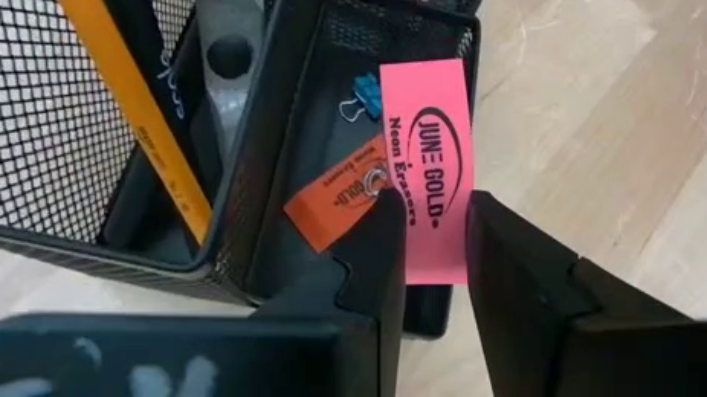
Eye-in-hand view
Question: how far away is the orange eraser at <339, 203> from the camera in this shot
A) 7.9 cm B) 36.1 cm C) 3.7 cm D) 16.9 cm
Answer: D

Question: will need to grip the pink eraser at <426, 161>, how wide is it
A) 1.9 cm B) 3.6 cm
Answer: A

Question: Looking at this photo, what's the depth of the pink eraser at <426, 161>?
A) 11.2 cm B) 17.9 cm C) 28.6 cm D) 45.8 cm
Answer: A

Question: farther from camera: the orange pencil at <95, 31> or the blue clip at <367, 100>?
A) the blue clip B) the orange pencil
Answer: A

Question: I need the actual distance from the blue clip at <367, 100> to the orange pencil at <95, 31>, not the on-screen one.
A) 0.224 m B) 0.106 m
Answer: B

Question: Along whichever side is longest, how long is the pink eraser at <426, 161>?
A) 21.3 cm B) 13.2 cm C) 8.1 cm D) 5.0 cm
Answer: D

